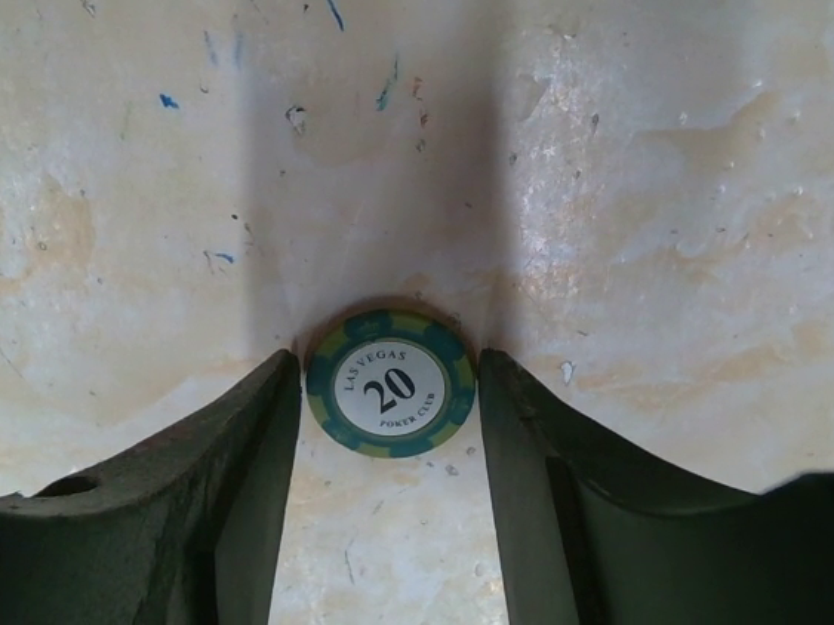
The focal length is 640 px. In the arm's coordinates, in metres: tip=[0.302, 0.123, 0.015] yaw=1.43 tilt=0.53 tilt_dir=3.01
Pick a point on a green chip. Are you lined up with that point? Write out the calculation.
Green chip: at (388, 381)
Spot straight below the gripper: (392, 361)
Gap right in the image ≈ -0.001 m
Gap up in the image ≈ -0.002 m
Image right, in the arm's axes = (cos(yaw), sin(yaw)) = (cos(1.43), sin(1.43)) = (0.140, 0.990)
Image up, in the arm's axes = (-sin(yaw), cos(yaw)) = (-0.990, 0.140)
Move = gap right × image right + gap up × image up = -0.001 × (0.140, 0.990) + (-0.002) × (-0.990, 0.140) = (0.002, -0.001) m
Goal = tip + move = (0.302, 0.123) + (0.002, -0.001) = (0.304, 0.122) m
Length of the move = √(0.002² + (-0.001)²) = 0.002 m
Lined up (within 0.02 m)? 0.002 < 0.02, so yes
